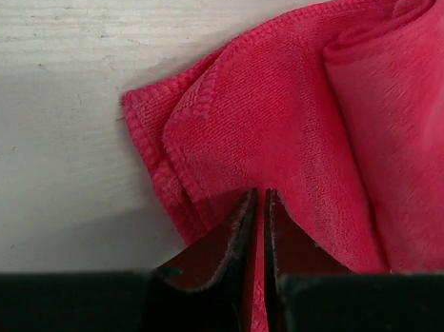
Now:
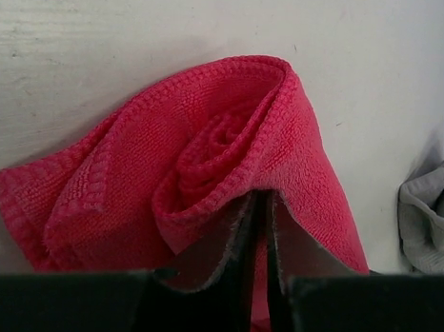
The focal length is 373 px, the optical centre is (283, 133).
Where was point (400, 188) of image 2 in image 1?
out of view
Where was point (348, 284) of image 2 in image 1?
on the gripper
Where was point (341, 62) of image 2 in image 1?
out of view
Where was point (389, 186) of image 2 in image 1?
out of view
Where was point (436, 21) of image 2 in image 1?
out of view
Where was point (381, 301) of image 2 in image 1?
on the gripper
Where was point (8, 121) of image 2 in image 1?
[95, 92]
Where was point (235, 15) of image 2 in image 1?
out of view
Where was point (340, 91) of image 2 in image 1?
hidden
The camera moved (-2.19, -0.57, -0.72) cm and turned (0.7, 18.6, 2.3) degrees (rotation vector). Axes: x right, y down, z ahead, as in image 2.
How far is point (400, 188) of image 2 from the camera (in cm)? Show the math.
Same point in image 1: out of view, so can't triangulate
Depth by eye ≈ 43.0 cm
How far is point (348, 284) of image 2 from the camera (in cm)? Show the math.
Same point in image 1: it moves with the camera, so can't triangulate
Depth by eye ≈ 3.3 cm
